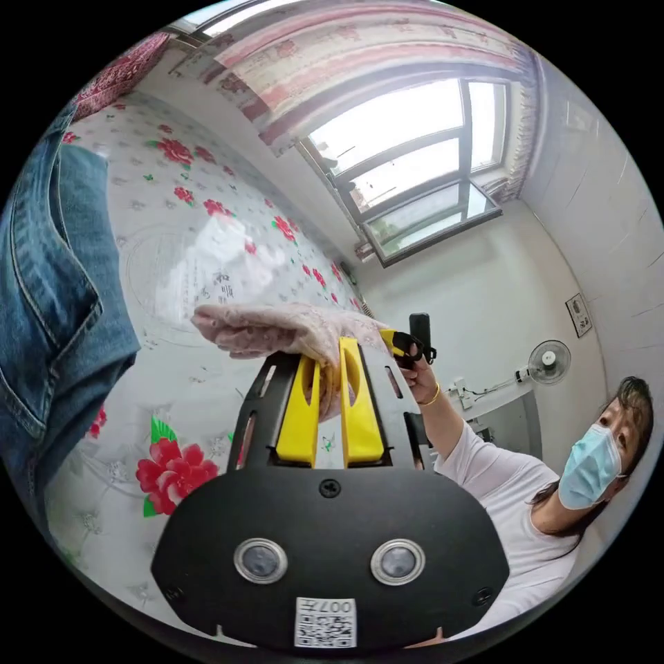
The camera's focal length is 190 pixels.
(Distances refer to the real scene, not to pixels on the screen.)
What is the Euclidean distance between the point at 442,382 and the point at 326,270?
1.49m

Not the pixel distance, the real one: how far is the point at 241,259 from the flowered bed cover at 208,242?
0.13m

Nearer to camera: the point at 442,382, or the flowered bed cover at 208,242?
the flowered bed cover at 208,242

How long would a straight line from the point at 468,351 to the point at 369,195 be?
1.81m

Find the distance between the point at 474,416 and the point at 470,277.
1.40m

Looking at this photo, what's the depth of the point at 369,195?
1.59m

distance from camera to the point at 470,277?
1.65m

